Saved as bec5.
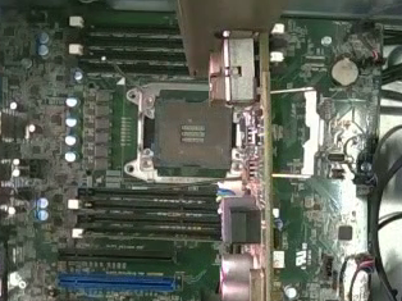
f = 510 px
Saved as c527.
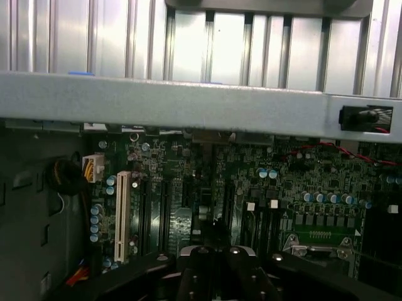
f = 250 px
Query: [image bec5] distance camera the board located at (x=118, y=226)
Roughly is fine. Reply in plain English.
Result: The board located at (x=118, y=226) has a depth from the camera of 0.39 m.
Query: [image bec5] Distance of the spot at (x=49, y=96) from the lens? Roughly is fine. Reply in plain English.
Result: Relative to the camera, the spot at (x=49, y=96) sits at a depth of 0.39 m.
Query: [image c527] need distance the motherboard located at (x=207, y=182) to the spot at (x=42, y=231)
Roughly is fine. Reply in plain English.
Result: As the crow flies, the motherboard located at (x=207, y=182) to the spot at (x=42, y=231) is 0.14 m.
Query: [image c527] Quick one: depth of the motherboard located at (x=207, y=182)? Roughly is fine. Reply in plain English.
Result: Relative to the camera, the motherboard located at (x=207, y=182) sits at a depth of 0.24 m.
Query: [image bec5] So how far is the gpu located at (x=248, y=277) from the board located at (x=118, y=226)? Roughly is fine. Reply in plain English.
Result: The distance separating the gpu located at (x=248, y=277) and the board located at (x=118, y=226) is roughly 0.27 m.
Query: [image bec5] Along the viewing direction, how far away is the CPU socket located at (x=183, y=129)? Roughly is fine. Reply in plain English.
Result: The range from the camera to the CPU socket located at (x=183, y=129) is 0.39 m.
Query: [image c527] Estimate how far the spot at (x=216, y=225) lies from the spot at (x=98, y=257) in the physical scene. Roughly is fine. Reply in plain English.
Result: The distance from the spot at (x=98, y=257) to the spot at (x=216, y=225) is 0.12 m.
